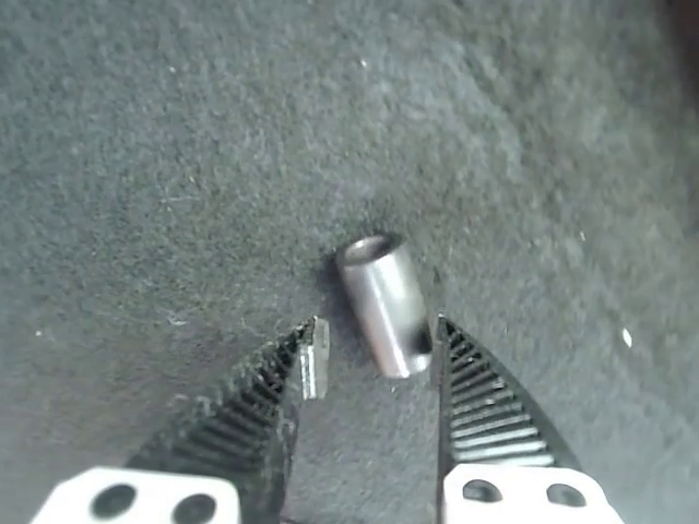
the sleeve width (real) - 1.8 centimeters.
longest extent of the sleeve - 3.8 centimeters.
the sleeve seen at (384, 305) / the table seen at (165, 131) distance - 6.8 centimeters.
